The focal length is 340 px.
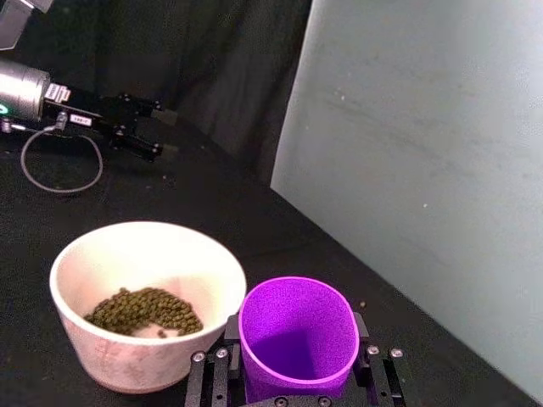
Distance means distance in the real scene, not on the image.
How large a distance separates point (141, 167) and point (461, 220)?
0.620m

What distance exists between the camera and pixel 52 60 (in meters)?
0.739

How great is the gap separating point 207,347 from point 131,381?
52 mm

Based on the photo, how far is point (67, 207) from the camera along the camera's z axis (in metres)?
0.409

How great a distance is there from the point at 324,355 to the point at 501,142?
631mm

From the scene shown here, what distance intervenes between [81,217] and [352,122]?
2.187 ft

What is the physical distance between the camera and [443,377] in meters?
0.341

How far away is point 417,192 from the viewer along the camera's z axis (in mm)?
735

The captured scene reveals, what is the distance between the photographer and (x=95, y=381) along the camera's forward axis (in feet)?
0.766

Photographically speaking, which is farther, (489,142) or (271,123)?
(271,123)

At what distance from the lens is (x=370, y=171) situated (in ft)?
2.687

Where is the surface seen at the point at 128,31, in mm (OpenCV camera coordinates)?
(-331, -402, 771)

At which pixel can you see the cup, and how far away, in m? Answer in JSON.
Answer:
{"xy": [297, 334], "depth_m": 0.161}

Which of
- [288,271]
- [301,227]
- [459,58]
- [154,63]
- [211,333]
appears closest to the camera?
[211,333]

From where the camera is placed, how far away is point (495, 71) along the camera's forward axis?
610mm

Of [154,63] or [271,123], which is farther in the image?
[271,123]

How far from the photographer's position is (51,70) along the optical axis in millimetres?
746

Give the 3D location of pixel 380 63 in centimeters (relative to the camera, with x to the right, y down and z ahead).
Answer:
(25.7, -33.2, 78.1)
